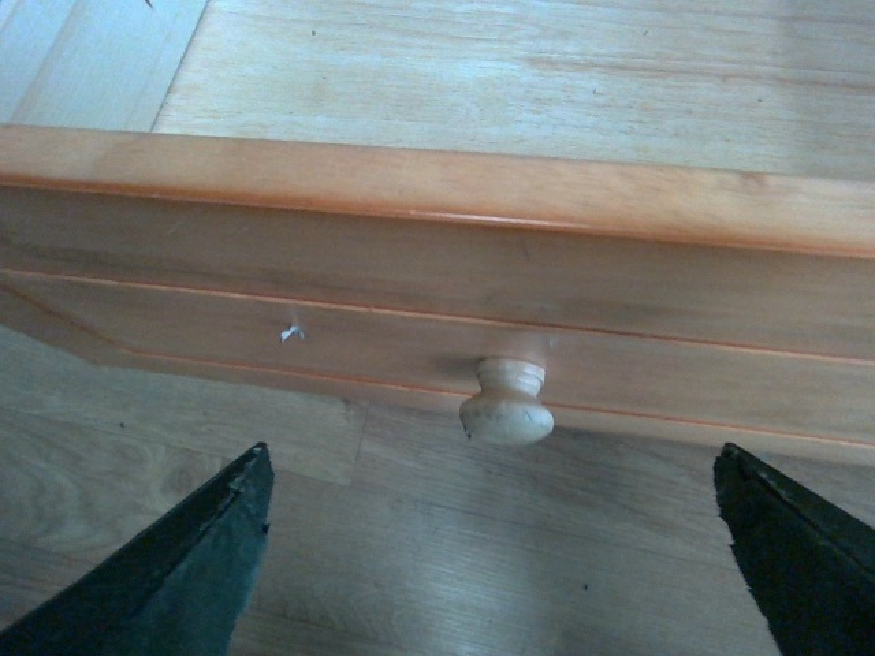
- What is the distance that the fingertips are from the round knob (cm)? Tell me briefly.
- From the end effector fingertips to the round knob it is 3.7cm.
